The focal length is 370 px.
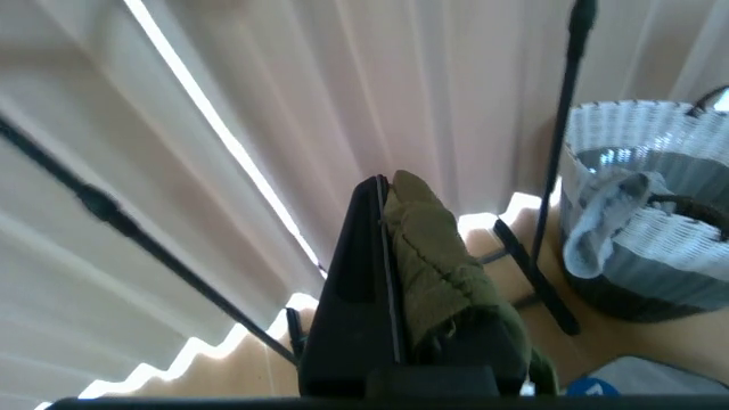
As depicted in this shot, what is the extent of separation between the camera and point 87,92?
22.37 inches

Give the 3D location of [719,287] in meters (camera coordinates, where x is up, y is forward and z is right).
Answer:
(-0.166, 0.719, 0.712)

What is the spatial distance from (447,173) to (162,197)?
674 mm

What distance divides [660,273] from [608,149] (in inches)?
12.78

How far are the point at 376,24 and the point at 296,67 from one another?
0.506ft

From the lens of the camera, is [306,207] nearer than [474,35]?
No

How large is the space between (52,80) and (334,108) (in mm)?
425

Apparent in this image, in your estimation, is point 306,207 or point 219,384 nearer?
point 306,207

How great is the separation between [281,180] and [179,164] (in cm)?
20.3

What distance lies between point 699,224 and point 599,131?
0.342 m

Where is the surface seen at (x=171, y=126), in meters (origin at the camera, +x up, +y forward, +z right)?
(0.135, 0.653, -0.328)

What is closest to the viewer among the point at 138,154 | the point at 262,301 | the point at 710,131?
the point at 138,154

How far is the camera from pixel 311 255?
102.7 centimetres

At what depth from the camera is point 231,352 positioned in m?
1.202

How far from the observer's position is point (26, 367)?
3.281 ft

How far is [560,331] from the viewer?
0.982 metres

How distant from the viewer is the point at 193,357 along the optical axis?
122.7cm

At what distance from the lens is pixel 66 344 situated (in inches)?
38.72

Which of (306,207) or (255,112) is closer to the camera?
(255,112)

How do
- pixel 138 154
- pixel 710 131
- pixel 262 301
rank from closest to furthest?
pixel 138 154 → pixel 710 131 → pixel 262 301

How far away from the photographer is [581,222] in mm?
704

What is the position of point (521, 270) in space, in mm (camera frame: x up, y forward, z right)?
(-202, 1113, 492)

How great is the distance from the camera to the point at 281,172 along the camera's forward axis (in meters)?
0.782
